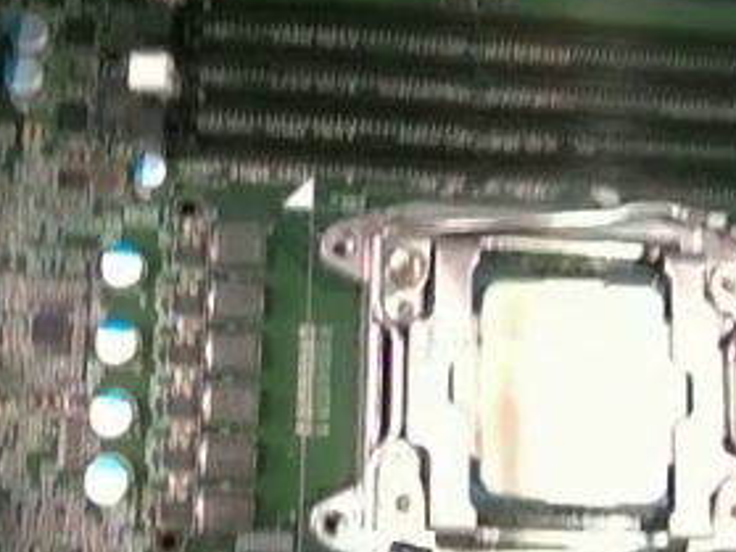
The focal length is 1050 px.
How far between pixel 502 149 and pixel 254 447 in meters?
0.083

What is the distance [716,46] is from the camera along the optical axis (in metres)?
0.239

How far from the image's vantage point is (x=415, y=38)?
0.229 meters

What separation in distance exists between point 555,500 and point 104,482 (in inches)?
3.50

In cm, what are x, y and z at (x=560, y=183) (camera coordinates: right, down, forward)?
(4.2, -2.0, 23.0)

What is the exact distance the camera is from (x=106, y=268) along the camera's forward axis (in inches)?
8.06

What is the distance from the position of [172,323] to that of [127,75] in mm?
54

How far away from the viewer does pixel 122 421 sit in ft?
0.661

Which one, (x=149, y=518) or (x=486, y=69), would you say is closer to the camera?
(x=149, y=518)

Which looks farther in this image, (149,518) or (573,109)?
(573,109)

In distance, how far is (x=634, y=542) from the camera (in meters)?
0.220

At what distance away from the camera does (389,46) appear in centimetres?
22.8

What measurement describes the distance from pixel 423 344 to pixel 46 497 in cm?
8.1

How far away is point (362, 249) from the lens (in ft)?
0.725

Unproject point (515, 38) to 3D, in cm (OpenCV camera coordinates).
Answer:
(3.3, -5.3, 23.2)

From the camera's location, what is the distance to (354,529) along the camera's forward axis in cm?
21.2

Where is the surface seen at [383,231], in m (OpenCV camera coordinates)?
(0.003, -0.010, 0.221)

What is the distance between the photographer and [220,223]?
217mm

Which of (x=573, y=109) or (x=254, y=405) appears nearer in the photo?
(x=254, y=405)

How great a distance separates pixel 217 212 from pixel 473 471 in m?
0.074
